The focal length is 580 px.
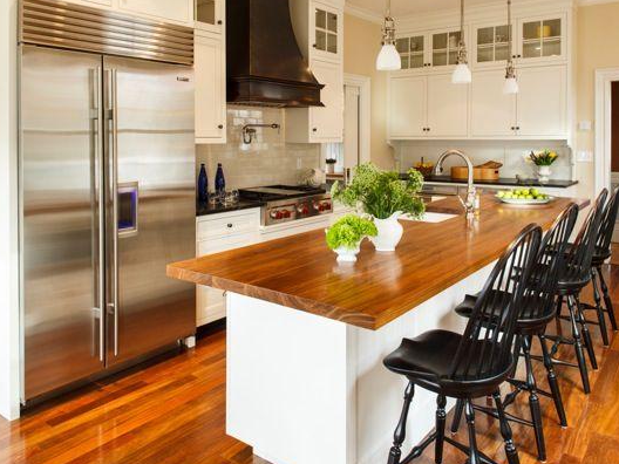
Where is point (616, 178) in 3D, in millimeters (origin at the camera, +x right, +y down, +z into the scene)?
(4033, -702, 7444)

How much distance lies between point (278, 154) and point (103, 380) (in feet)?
8.82

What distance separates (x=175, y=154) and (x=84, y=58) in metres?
0.72

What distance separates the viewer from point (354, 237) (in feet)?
7.38

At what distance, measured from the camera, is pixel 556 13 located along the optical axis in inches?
227

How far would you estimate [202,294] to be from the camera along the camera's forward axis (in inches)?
156

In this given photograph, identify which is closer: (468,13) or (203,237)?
(203,237)

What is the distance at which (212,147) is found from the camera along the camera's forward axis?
184 inches

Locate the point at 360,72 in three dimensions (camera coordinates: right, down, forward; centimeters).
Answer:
(57, -179, 648)

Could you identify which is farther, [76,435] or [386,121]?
[386,121]

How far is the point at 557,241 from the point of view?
8.14ft

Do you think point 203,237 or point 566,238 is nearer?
point 566,238

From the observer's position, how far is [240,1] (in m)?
4.37

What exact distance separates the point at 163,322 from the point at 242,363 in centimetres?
130

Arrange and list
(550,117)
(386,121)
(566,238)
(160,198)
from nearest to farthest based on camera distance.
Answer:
(566,238)
(160,198)
(550,117)
(386,121)

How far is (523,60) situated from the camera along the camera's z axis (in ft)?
19.7

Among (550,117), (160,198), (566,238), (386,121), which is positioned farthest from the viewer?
(386,121)

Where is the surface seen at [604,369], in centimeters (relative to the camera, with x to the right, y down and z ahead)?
(178, 83, 340)

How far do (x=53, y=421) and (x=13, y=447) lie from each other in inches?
10.3

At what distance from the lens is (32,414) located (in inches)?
117

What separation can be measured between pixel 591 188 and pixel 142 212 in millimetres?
4790

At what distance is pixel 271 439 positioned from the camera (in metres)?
2.38

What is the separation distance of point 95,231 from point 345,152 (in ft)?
12.4
